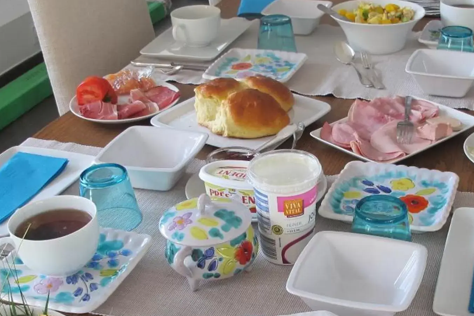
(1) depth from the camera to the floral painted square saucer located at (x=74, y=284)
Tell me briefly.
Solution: Estimated at 98.8 cm.
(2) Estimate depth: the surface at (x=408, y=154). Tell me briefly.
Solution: About 122.2 cm.
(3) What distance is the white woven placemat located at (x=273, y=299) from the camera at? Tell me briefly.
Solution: 97.3 cm, roughly.
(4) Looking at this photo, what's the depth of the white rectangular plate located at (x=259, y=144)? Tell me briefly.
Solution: Depth: 125.9 cm.
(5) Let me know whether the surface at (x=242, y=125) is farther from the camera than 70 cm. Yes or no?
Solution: Yes
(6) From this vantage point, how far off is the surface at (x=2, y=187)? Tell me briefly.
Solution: Approximately 115.4 cm.
